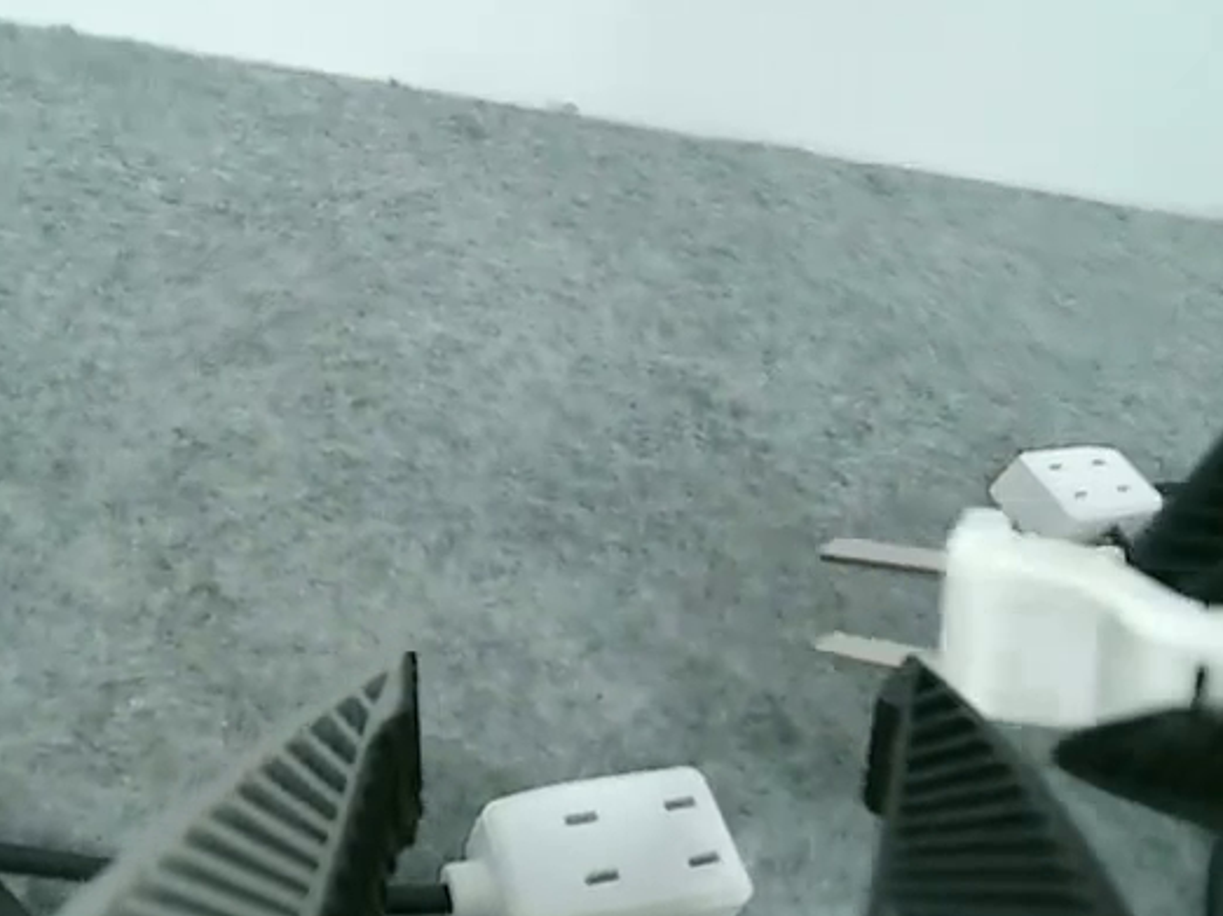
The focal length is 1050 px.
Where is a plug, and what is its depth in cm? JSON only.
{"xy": [593, 870], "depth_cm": 19.3}
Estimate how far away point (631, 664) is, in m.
0.25
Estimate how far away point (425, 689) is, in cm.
23.3
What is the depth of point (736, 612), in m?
0.28
